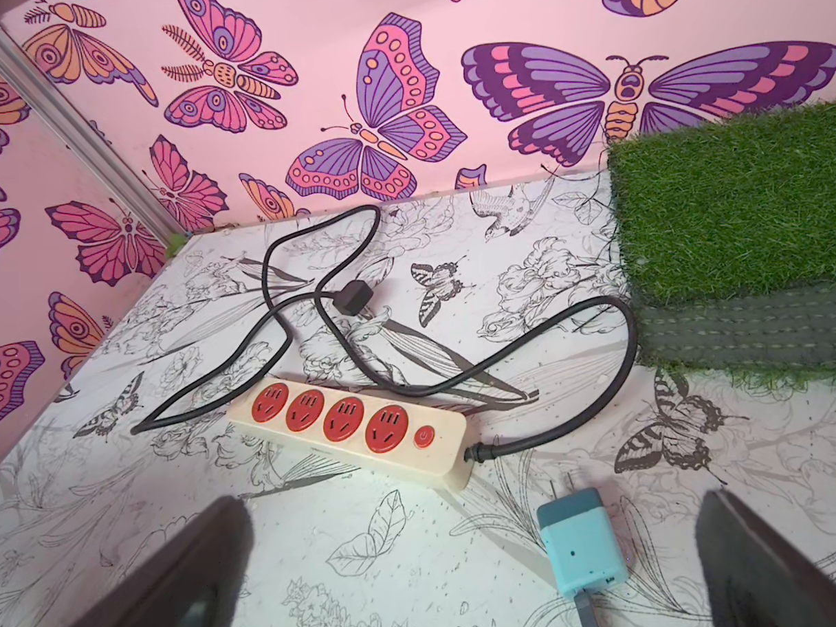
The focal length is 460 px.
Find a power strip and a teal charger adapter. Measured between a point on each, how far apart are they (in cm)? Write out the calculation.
Power strip: pixel (388, 436), depth ~ 35.8 cm
Teal charger adapter: pixel (576, 531), depth ~ 27.5 cm
Gap in the image plane ~ 12.8 cm
Depth gap = 35.8 - 27.5 = 8.3 cm
Total distance = sqrt(gap in the image plane**2 + depth gap**2) = sqrt(12.8**2 + 8.3**2) = 15.3 cm
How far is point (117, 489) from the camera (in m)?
0.459
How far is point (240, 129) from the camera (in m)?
0.677
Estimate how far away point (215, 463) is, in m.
0.439
